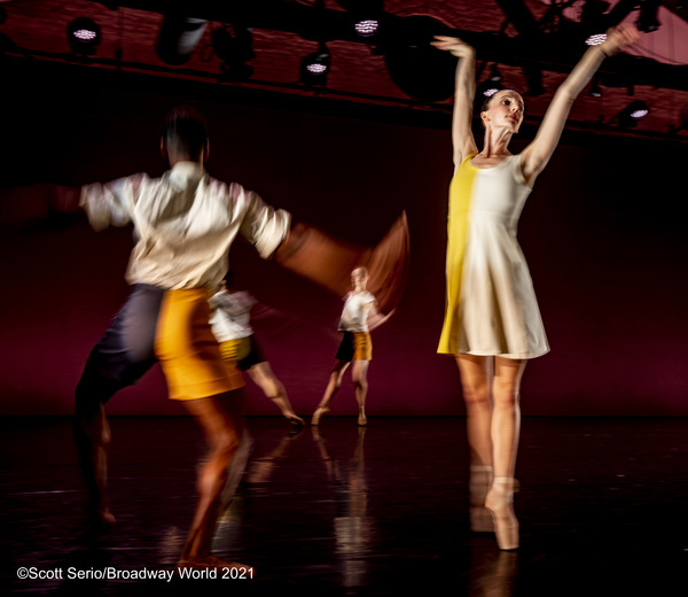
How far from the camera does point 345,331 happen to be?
705 cm

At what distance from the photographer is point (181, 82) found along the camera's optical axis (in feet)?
27.5

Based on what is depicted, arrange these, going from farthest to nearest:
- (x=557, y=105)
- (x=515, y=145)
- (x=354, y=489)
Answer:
(x=515, y=145) > (x=354, y=489) > (x=557, y=105)

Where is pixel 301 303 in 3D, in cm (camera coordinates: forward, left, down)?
(871, 52, 6)

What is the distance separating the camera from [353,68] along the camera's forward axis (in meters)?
9.04

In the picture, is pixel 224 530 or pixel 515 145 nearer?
pixel 224 530

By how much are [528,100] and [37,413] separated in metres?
7.38

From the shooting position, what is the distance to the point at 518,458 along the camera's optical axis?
15.9 ft

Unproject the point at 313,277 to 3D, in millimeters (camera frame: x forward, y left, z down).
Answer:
(2102, 89, -62)

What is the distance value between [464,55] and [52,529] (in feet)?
7.19

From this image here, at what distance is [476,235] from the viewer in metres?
2.35

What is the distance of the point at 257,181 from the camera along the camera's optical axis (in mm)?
8641

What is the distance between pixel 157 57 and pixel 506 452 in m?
7.43

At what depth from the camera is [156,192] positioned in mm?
1845

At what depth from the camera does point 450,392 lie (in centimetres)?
920

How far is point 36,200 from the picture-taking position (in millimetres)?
1849

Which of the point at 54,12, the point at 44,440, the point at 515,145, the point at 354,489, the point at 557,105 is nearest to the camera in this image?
the point at 557,105

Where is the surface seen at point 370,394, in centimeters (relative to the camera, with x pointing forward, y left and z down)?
(893, -34, 119)

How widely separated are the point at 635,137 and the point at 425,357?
438 cm

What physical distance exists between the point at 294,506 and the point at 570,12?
7.94m

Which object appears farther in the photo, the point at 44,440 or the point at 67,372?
the point at 67,372

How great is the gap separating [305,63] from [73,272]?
353 centimetres

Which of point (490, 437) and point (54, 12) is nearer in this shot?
point (490, 437)
